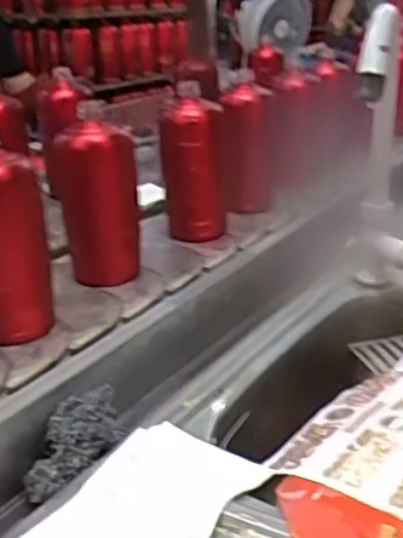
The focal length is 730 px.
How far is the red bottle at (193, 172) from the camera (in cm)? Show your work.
Opposite edges: (182, 81), (199, 243)
Physical size ≈ 19.9 cm
Apparent size = √((199 − 182)² + (243 − 81)²) = 163 px
Depth = focal length × physical size ÷ apparent size = 730 × 19.9 ÷ 163 = 89.1 cm
